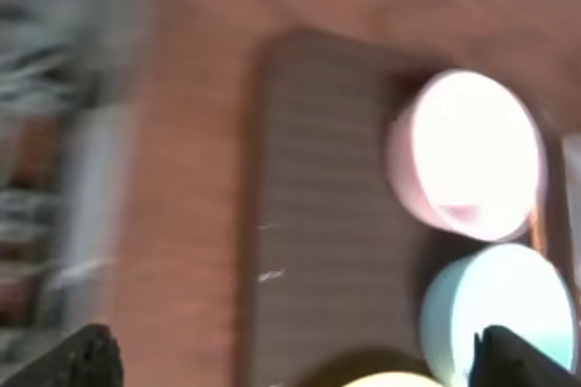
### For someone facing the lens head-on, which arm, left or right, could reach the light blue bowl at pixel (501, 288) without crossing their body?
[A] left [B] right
[A] left

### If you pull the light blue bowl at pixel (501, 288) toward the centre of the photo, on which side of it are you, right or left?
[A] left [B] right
[A] left

